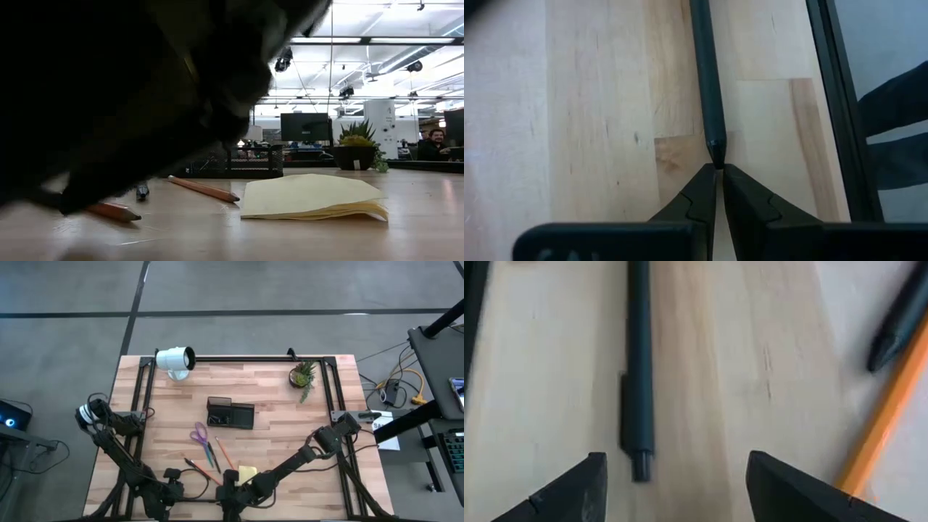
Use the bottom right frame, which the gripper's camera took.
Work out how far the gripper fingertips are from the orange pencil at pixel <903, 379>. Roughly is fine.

3in

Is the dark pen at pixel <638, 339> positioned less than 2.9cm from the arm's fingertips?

nope

